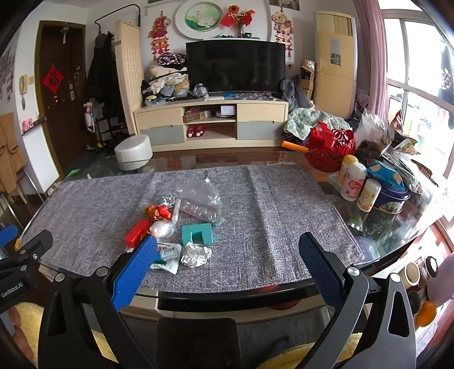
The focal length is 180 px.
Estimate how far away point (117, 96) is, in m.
1.55
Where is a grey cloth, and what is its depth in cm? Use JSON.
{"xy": [271, 204], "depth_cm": 42.1}
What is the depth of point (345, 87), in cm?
129.1
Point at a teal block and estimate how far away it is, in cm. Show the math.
Location: (202, 232)
Endpoints: (181, 235), (212, 233)
Size in pixels = √((212 - 181)² + (235 - 233)²) = 31 px
Real size ≈ 6.0 cm
Depth = focal length · real size / size in pixels = 180 · 6.0 / 31 = 34.8 cm
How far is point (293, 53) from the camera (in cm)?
152.5
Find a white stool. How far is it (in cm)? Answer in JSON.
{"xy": [133, 153], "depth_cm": 123.6}
